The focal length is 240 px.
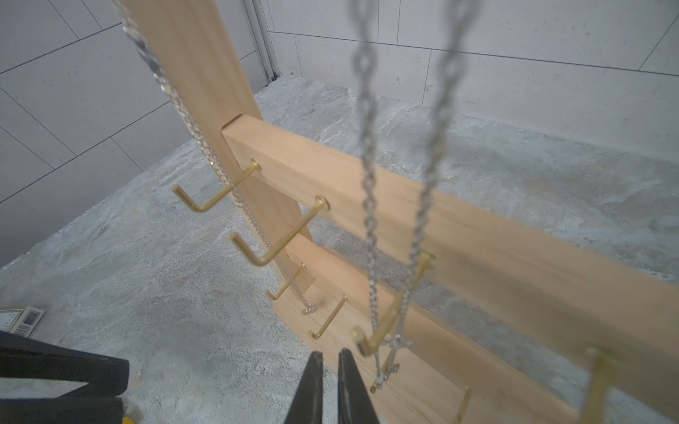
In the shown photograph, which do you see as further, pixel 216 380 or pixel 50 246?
pixel 50 246

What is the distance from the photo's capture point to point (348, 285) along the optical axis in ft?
0.54

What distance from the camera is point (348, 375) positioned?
79 mm

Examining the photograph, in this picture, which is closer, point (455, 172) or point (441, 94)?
point (455, 172)

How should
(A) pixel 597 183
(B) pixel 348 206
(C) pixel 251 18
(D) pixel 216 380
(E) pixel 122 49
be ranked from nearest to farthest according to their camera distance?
(B) pixel 348 206 → (D) pixel 216 380 → (A) pixel 597 183 → (E) pixel 122 49 → (C) pixel 251 18

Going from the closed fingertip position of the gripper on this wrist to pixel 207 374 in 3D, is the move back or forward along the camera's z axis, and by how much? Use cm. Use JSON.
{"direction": "forward", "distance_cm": 13.5}

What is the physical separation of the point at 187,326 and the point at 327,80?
1.679 feet

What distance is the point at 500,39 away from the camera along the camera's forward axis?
0.32 m

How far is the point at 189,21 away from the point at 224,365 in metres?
0.25

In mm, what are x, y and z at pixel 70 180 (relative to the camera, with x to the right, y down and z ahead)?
(-474, -78, 437)

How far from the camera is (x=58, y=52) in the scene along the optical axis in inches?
14.61

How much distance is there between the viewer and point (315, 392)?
72 millimetres

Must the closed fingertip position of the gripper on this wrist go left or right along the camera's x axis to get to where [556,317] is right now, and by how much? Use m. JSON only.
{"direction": "right", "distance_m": 0.051}

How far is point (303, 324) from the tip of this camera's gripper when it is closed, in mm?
143

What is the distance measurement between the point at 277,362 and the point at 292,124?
1.224ft

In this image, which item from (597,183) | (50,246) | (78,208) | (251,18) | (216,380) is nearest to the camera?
(216,380)

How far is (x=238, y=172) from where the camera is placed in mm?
126

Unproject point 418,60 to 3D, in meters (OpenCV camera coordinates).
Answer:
(0.149, -0.254, 0.394)

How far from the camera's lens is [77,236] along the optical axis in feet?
1.23

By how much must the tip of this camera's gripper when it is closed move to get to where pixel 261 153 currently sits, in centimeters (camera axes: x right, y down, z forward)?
(-2.9, -7.9, 0.6)

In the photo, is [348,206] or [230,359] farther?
[230,359]

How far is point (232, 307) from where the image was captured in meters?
0.26

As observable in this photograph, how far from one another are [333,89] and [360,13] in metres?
0.13

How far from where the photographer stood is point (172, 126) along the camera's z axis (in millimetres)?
521

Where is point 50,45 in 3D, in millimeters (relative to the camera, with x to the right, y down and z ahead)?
(-424, -257, 364)

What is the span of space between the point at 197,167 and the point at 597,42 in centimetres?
56.6

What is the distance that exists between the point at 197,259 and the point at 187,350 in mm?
103
